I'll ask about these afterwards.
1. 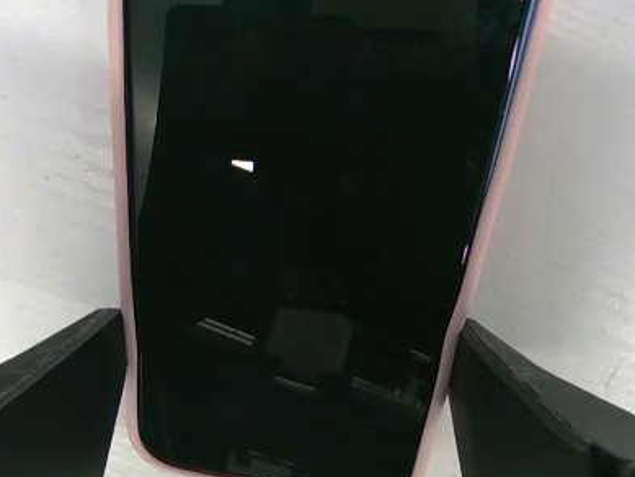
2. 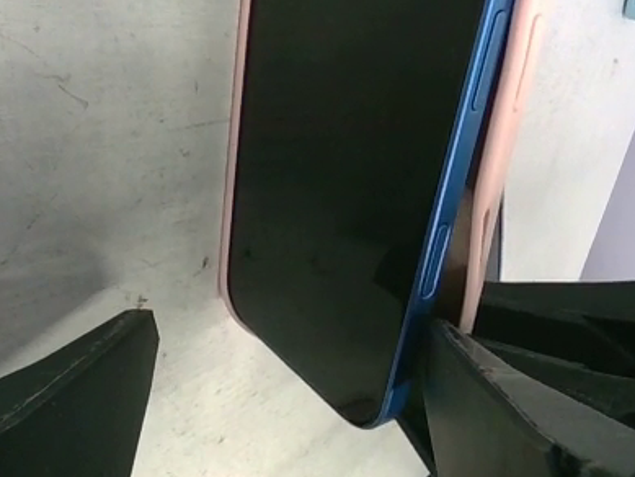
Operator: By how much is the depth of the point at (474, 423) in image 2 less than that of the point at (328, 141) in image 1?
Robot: 0.021 meters
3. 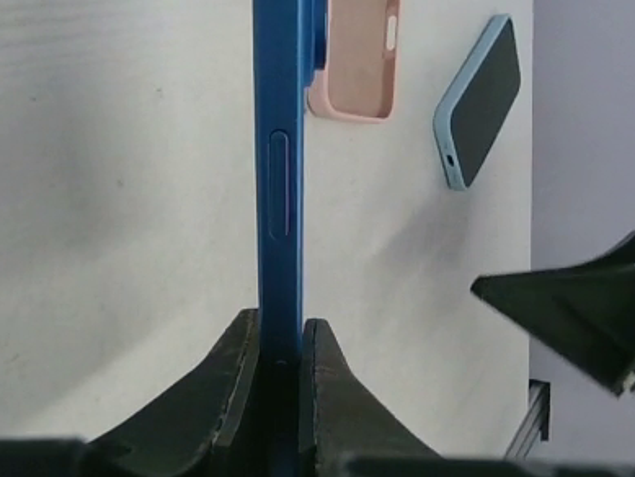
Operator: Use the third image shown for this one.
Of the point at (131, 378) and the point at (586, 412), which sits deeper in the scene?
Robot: the point at (586, 412)
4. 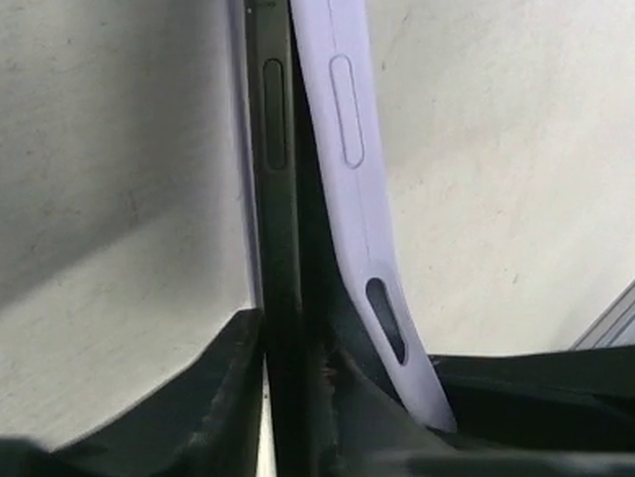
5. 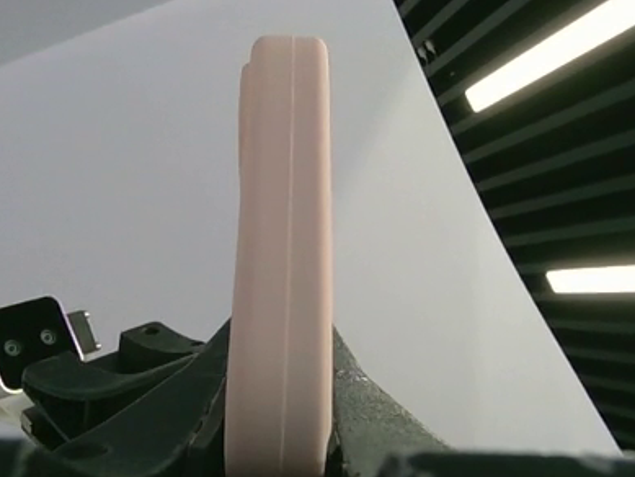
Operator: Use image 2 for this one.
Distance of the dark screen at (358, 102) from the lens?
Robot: 0.138 meters
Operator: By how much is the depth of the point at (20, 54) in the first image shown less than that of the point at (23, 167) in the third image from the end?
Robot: 0.074 meters
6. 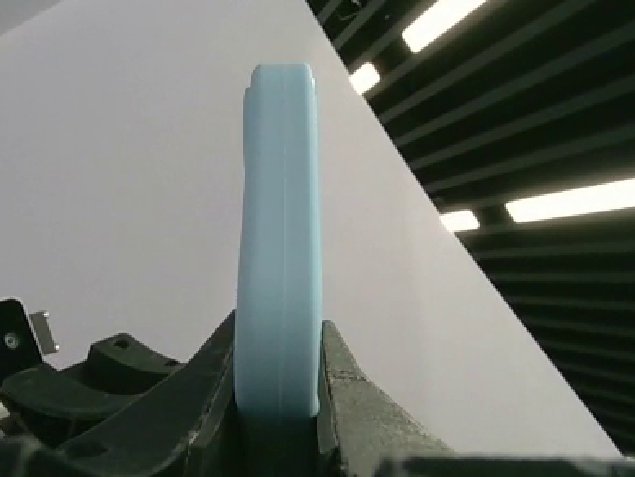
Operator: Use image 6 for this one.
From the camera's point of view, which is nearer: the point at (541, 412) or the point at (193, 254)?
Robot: the point at (193, 254)
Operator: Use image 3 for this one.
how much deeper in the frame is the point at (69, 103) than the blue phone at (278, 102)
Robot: 0.119 meters
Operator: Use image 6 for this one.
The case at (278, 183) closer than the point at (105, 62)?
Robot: yes
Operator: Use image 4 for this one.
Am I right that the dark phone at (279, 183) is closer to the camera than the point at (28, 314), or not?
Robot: yes
